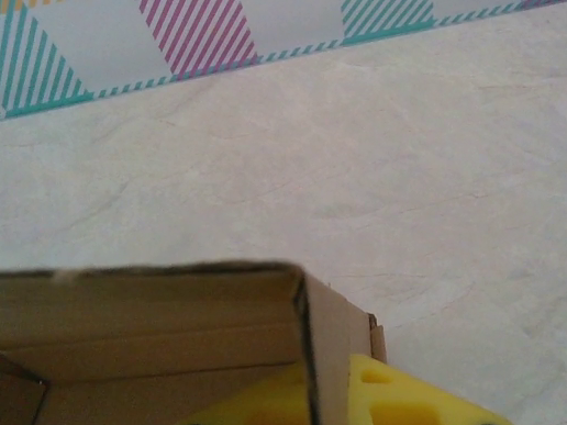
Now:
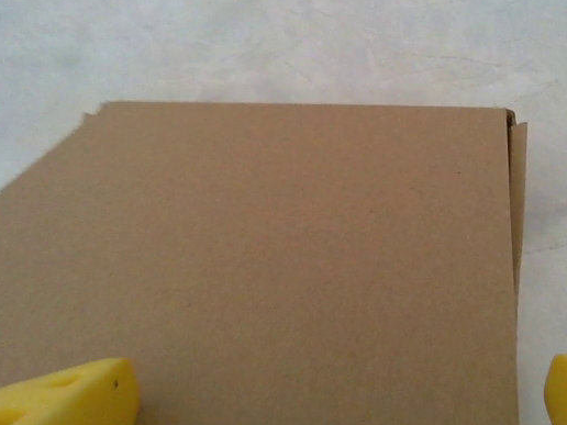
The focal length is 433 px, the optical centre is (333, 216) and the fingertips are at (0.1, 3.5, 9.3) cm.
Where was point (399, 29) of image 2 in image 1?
[331, 254]
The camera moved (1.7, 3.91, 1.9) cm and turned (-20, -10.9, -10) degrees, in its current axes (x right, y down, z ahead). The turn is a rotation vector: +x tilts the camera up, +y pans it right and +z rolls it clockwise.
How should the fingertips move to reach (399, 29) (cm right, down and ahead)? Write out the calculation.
In image 1: (331, 254)
Lens distortion: small
With the camera's turn undone = (331, 254) rotated by (20, 10.9, 10) degrees = (423, 106)
Disparity in y = 106 − 29 = 77 px
Pixels from centre = 106 − 216 = -110 px
Depth = (focal length × move down − pixels from centre × move ahead) ÷ disparity = (433 × 3.91 − (-110) × 1.9) ÷ 77 = (1693.03 − (-209)) ÷ 77 = 1902.03 ÷ 77 = 24.7 cm
Right of the camera = (x − centre x) × depth ÷ focal length = (399 − 333) × 24.7 ÷ 433 = 3.8 cm
Down from the camera = (y − centre y) × depth ÷ focal length = (29 − 216) × 24.7 ÷ 433 = -10.7 cm
Offset = (right, down, depth) − fingertips = (3.8, -10.7, 24.7) − (0.1, 3.5, 9.3) = (3.7, -14.2, 15.4) cm
Between the fingers? no
